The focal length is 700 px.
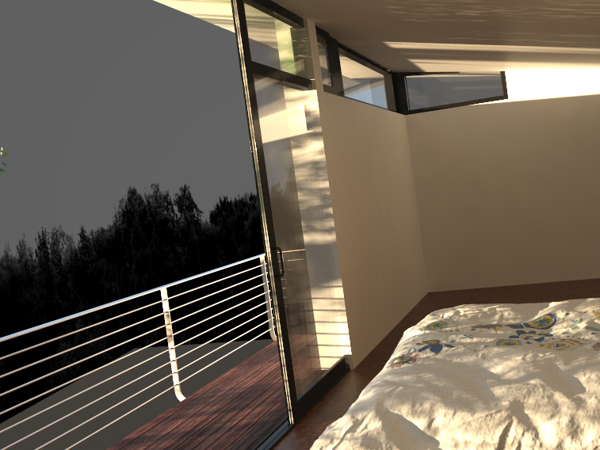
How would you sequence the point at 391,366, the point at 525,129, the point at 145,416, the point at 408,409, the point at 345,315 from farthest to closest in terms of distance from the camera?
the point at 145,416 > the point at 525,129 > the point at 345,315 > the point at 391,366 > the point at 408,409

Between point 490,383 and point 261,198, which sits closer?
point 490,383

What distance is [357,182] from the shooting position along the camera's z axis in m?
5.56

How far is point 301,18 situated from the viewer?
4806mm

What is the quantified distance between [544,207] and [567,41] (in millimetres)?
2257

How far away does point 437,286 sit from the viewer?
7.67 meters

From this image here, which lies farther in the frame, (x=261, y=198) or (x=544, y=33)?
(x=544, y=33)

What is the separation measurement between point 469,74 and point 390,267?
2539 millimetres

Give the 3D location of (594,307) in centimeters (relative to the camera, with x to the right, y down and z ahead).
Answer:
(126, 36, 292)

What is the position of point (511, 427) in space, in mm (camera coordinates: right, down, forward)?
(612, 587, 2006)

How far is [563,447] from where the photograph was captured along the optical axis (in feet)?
6.34

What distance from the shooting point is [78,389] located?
35.4m

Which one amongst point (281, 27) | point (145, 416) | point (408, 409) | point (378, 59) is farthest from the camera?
point (145, 416)

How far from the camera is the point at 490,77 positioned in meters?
7.34

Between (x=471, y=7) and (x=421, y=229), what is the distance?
3673 millimetres

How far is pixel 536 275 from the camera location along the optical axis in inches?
287

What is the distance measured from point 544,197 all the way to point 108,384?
104 ft

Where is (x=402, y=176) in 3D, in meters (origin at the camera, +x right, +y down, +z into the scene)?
(1.05, -0.50, 7.12)

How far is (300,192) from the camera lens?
4.44 metres

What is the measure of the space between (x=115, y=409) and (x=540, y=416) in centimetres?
3148

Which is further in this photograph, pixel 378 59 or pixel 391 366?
pixel 378 59

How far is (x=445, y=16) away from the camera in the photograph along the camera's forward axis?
4.59m

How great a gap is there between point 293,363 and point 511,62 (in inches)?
162
